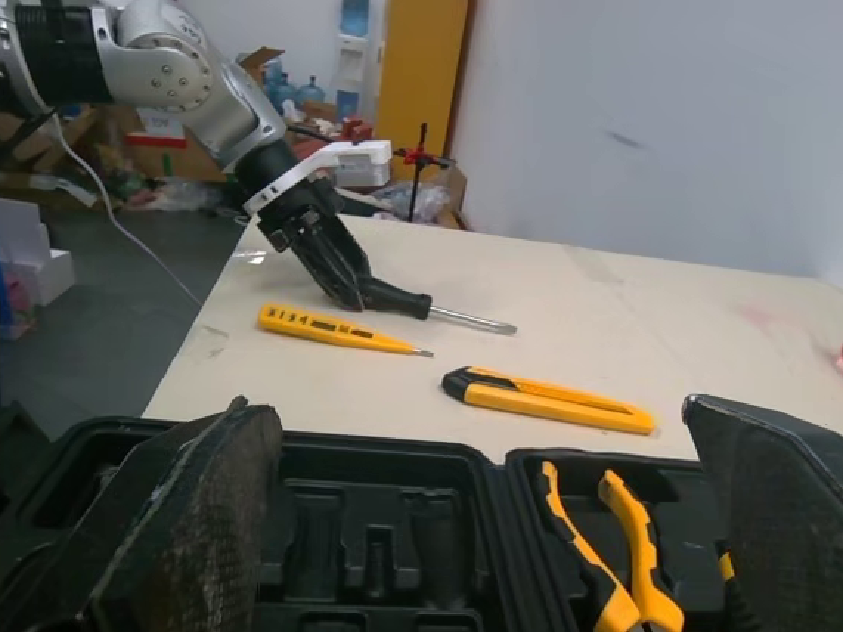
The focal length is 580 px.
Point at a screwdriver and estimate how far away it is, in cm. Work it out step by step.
Pixel: (278, 318)
Edges: (259, 313), (431, 356)
Size in the image = √((431 - 259)² + (356 - 313)²) = 177 px
True size ≈ 12.6 cm
Depth = focal length × true size / size in the image = 580 × 12.6 / 177 = 41.3 cm
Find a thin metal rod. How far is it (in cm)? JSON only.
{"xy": [465, 318], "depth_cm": 48.4}
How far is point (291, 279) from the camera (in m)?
0.49
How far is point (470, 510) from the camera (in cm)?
25.8
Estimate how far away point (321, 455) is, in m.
0.27
